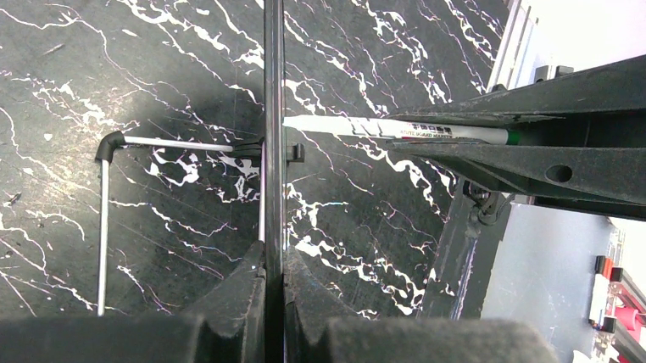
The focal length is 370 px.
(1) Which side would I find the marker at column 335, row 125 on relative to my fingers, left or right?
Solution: Right, judging by the image.
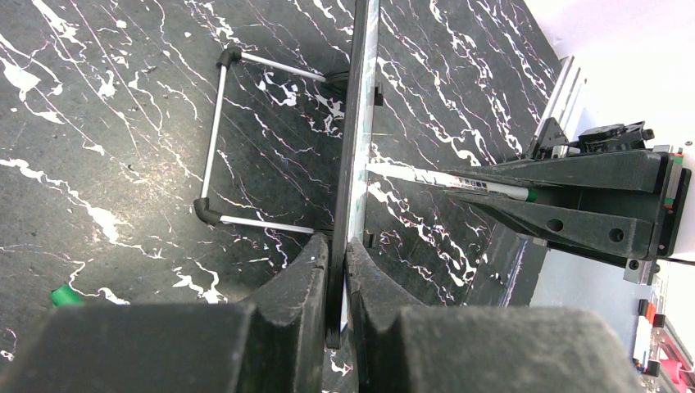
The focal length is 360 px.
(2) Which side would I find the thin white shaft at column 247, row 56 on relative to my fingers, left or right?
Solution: Left, judging by the image.
